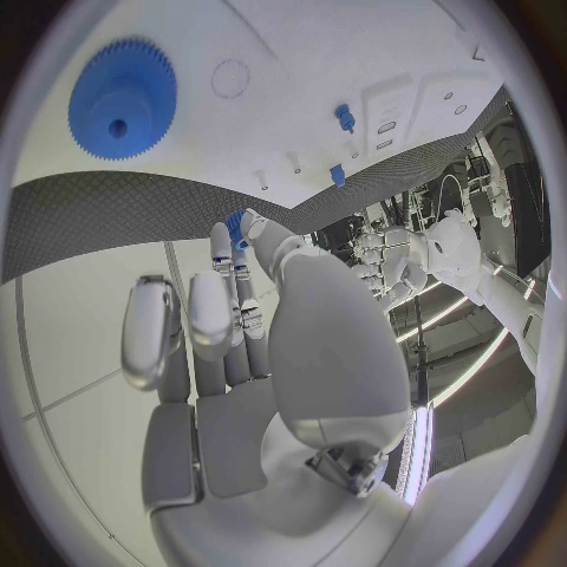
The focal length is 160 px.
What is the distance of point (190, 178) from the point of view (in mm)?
133

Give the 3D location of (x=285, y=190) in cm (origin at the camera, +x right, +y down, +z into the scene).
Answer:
(1.1, -11.5, 23.4)

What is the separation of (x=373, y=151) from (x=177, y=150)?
239 millimetres

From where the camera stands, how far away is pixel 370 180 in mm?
301

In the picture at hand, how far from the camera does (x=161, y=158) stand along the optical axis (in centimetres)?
9.1

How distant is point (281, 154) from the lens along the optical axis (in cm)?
15.2

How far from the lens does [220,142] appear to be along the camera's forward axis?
109 millimetres

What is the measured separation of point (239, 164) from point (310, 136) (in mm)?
76

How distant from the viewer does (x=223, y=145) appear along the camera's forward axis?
4.50 inches

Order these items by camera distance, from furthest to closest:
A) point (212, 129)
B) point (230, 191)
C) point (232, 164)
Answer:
point (230, 191)
point (232, 164)
point (212, 129)

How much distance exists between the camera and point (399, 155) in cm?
21.2

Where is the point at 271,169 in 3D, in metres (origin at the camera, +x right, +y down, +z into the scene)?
(-0.008, -0.108, 0.172)

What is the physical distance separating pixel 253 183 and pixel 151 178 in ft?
0.387

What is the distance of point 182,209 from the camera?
0.574 ft

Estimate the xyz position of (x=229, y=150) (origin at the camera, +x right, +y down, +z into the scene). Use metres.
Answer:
(-0.043, -0.095, 0.122)

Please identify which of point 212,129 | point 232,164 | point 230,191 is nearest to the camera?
point 212,129

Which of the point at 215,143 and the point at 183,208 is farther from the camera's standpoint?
the point at 183,208

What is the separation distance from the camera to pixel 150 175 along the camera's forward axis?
0.104 meters

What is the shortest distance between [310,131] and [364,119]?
6.1 centimetres

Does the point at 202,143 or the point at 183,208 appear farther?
the point at 183,208

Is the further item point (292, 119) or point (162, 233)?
point (162, 233)

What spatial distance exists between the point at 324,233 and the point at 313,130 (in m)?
1.769

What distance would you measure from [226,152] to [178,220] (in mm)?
115
